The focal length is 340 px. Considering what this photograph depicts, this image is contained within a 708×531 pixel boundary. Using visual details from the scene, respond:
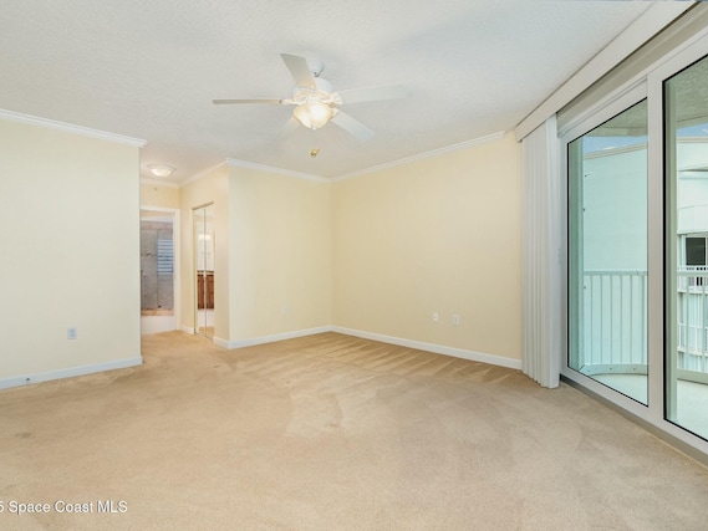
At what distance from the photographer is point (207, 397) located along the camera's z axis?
3.12m

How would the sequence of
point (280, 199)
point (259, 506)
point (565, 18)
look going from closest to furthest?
1. point (259, 506)
2. point (565, 18)
3. point (280, 199)

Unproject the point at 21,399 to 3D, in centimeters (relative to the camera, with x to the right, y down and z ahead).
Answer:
(-294, 119, 306)

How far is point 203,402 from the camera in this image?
3006 millimetres

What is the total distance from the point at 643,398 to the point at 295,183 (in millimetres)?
4980

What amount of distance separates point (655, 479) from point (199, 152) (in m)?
5.21

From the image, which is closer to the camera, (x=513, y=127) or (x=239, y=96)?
(x=239, y=96)

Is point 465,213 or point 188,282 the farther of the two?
point 188,282

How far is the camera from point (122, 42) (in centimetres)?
226

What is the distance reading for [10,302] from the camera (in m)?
3.42

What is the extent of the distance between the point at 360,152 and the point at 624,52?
2883mm

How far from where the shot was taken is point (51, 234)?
12.0 ft

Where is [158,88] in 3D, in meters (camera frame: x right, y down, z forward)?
(-1.62, -1.47, 2.87)

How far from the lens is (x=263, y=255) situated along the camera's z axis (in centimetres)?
526

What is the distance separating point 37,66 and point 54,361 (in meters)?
2.83

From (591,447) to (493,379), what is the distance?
1275 millimetres

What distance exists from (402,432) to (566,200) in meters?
2.72

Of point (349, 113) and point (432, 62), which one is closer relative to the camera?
point (432, 62)

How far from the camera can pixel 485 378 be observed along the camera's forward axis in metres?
3.50

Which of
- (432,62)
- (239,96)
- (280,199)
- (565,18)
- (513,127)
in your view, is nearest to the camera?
(565,18)

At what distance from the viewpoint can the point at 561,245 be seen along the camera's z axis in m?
3.37

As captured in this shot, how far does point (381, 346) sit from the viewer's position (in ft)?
16.2

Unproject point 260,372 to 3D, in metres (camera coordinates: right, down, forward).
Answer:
(-1.03, 1.18, 3.80)
